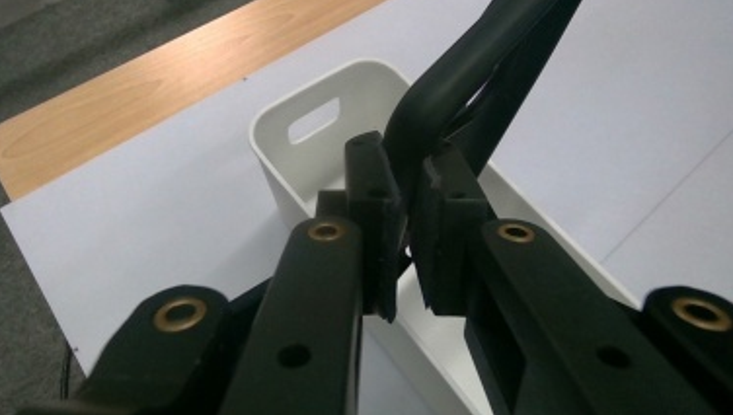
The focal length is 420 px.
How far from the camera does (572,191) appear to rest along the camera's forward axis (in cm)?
32.6

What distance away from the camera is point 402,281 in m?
0.288

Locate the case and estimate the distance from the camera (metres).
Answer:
(367,102), 0.277 metres

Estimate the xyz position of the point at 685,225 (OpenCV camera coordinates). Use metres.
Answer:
(0.242, 0.013, 0.318)

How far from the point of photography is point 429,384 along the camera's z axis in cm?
21.3

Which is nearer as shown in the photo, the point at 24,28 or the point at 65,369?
the point at 65,369

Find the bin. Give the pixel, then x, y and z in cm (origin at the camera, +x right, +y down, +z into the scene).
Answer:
[301,166], at (-4.5, -2.8, 29.0)

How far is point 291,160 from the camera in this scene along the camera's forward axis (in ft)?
0.918

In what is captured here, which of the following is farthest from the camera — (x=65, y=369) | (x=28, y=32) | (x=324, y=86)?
(x=28, y=32)

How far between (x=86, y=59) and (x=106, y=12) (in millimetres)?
196

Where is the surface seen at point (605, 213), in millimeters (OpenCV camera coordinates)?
(181, 4, 319)

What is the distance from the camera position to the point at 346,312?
61 mm

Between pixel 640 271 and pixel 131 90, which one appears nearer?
pixel 640 271

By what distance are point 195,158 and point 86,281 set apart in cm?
11.2

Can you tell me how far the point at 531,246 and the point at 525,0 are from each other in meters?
0.063

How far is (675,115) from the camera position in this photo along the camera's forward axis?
0.364m

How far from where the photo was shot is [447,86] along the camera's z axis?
10.0 cm

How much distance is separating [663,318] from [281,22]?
43.4cm

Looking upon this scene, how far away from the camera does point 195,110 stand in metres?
0.346
